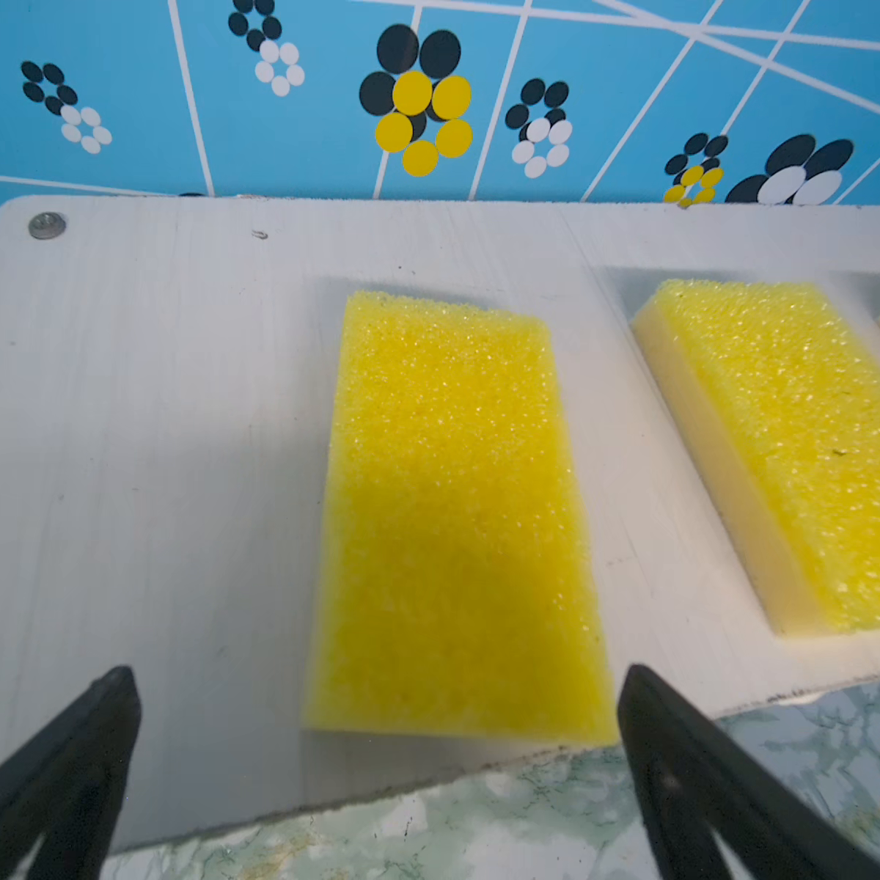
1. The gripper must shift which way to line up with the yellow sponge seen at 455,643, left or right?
Pretty sure it's right.
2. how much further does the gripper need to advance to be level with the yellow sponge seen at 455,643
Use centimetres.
About 1.7 cm, forward only.
